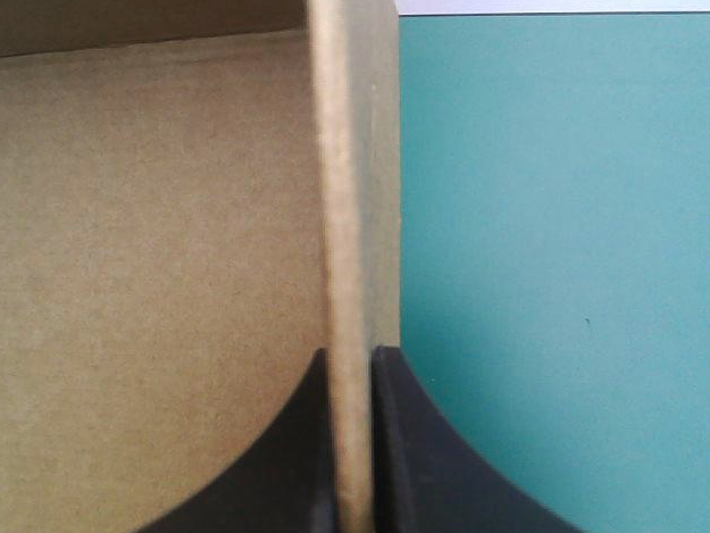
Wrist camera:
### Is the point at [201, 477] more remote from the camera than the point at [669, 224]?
No.

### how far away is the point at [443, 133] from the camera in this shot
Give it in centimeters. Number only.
39.7

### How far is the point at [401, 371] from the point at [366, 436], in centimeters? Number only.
1.7

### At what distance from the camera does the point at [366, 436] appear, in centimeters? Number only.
9.3

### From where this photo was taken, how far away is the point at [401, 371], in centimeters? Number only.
10.7

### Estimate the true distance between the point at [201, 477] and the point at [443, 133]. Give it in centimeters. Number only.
28.7

